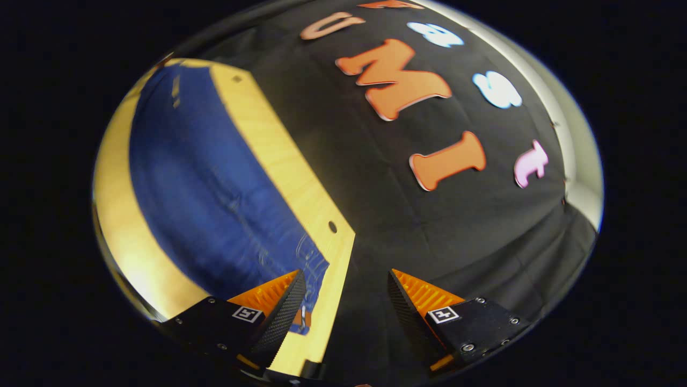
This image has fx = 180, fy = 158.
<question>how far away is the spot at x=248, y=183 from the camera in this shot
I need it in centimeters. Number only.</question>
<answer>34.0</answer>
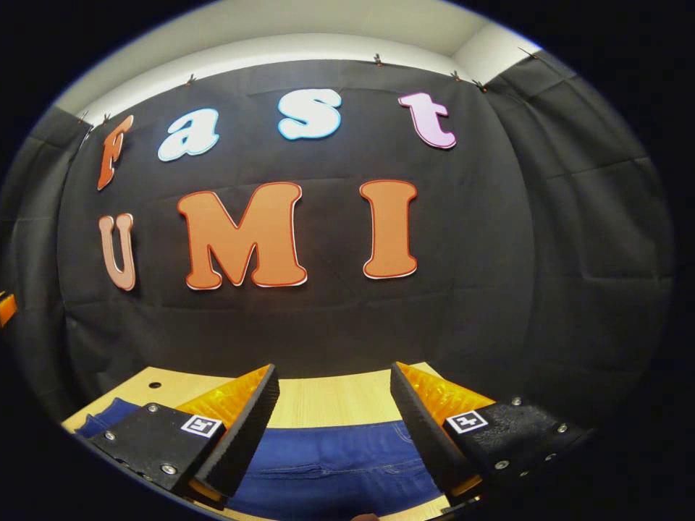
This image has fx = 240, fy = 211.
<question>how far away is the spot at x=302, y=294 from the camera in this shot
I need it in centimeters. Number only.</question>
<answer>57.5</answer>
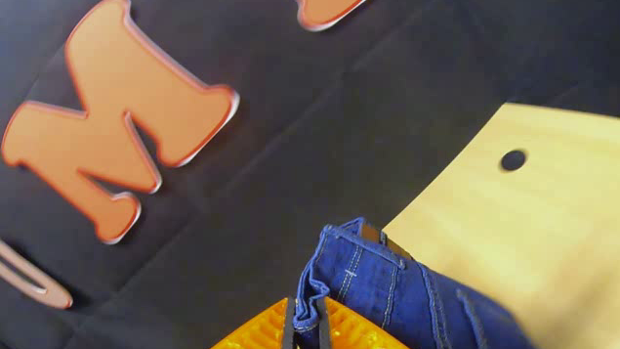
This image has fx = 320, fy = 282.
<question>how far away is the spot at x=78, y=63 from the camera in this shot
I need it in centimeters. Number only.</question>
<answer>41.4</answer>
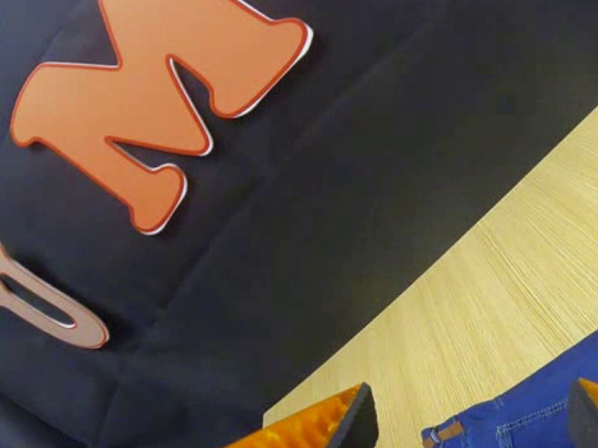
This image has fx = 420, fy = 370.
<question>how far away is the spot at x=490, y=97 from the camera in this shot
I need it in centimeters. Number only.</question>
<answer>50.8</answer>
